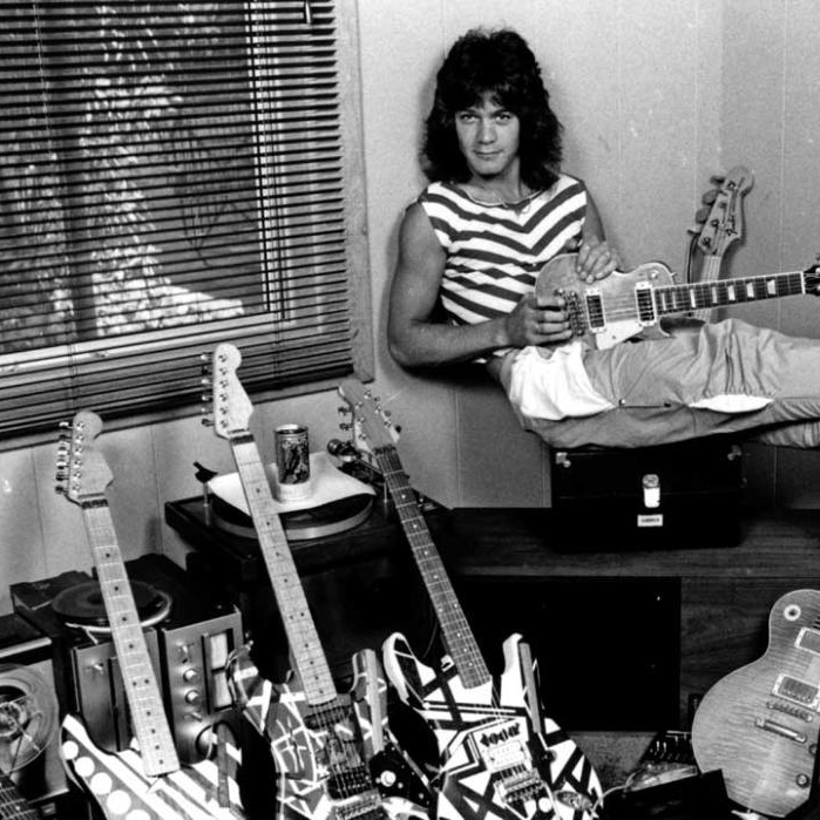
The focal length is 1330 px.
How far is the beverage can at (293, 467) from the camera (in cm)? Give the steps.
Edge pixels: (291, 423), (295, 500)
Actual span ≈ 14.0 cm
Span in pixels = √((295 - 291)² + (500 - 423)²) = 77 px
Depth = focal length · actual span / span in pixels = 1330 · 14.0 / 77 = 241.8 cm
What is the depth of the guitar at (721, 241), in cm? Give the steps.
Edge pixels: (745, 167), (699, 320)
Actual span ≈ 36.5 cm
Span in pixels = √((745 - 699)² + (320 - 167)²) = 160 px
Depth = focal length · actual span / span in pixels = 1330 · 36.5 / 160 = 303.4 cm
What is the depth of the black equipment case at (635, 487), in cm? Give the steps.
Edge pixels: (551, 501), (743, 491)
Actual span ≈ 35.6 cm
Span in pixels = √((743 - 551)² + (501 - 491)²) = 192 px
Depth = focal length · actual span / span in pixels = 1330 · 35.6 / 192 = 246.6 cm
